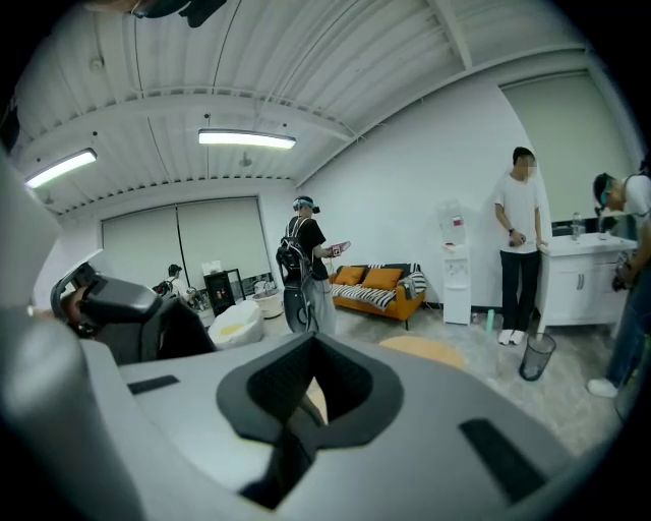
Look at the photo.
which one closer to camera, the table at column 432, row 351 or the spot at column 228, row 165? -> table at column 432, row 351
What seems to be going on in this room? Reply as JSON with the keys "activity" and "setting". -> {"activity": "several people wearing head-mounted gear, some handling objects, possibly recording demonstrations", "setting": "a room furnished with a sofa, a water dispenser and a white cabinet"}
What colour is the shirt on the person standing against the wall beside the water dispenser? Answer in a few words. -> White
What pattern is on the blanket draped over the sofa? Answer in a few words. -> Black and white stripes
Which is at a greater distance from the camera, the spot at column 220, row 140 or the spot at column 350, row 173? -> spot at column 350, row 173
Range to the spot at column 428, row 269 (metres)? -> 1.63
